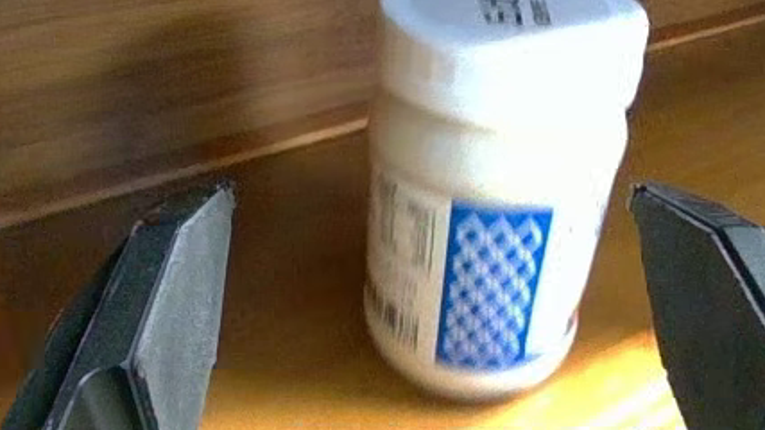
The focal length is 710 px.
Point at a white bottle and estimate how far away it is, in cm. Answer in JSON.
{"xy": [509, 60], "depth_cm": 13.9}
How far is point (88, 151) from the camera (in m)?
0.242
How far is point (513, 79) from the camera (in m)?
0.140
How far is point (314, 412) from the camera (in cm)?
18.1
